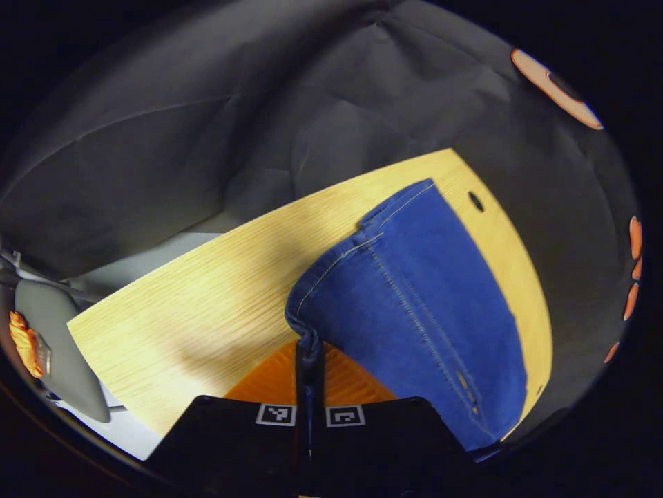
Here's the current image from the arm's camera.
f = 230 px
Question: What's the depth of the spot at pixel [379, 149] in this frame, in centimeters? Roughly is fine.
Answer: 62 centimeters

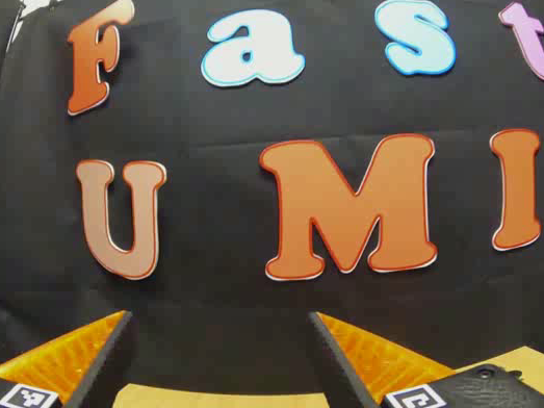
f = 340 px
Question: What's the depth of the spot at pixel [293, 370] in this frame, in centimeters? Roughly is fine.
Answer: 74 centimeters

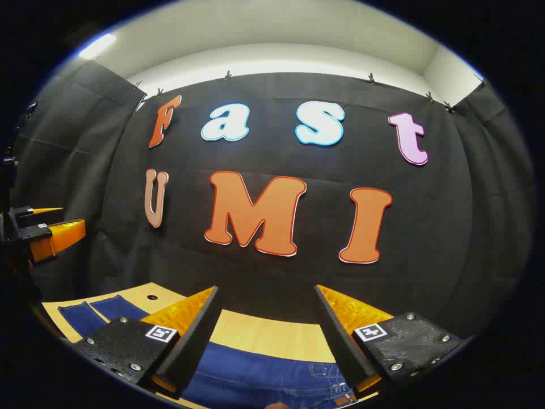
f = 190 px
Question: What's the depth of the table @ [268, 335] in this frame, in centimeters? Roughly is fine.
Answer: 53 centimeters

